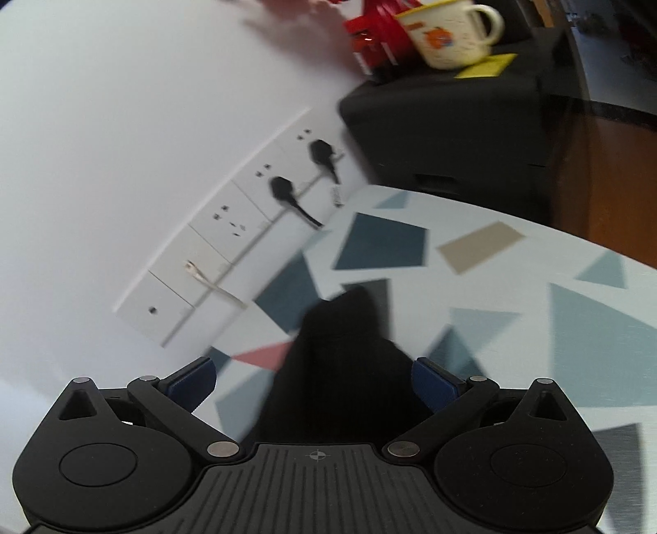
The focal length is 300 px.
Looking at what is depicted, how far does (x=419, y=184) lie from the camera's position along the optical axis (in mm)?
386

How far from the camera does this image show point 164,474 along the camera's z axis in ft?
0.147

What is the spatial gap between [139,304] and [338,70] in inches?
17.41

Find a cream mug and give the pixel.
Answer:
(447,33)

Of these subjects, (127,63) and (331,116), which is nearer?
(127,63)

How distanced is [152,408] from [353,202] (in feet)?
1.394

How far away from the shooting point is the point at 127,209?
0.318 metres

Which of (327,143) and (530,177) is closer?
(530,177)

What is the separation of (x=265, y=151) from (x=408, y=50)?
0.244 metres

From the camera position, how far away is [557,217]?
24.8 cm

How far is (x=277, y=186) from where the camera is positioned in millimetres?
393

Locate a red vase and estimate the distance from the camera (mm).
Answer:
(381, 34), 295 mm

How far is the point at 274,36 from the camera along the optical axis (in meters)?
0.318

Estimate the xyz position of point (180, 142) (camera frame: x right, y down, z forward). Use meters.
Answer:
(-0.164, -0.175, 0.323)

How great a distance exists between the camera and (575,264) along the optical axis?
7.81 inches

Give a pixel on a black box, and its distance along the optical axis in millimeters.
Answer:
(451,123), 269 millimeters

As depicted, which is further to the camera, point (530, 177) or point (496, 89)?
point (530, 177)

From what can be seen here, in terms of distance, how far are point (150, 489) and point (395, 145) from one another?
0.411 meters

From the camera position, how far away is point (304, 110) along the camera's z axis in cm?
38.1

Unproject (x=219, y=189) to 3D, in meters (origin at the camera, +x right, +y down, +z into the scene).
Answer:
(-0.120, -0.122, 0.366)
